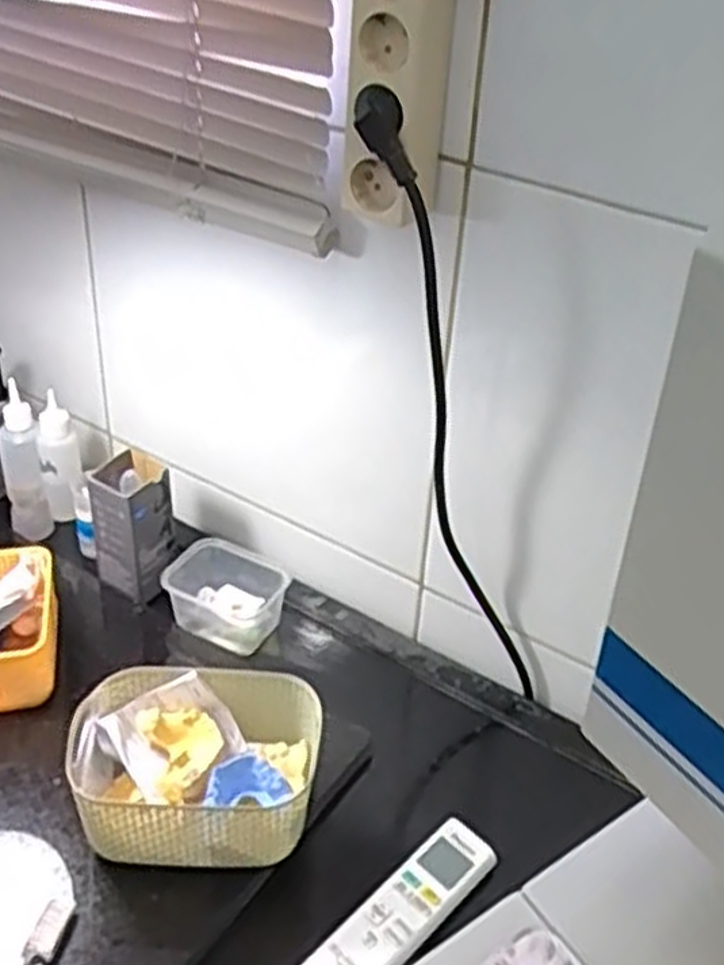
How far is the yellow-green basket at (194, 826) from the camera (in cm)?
71.4
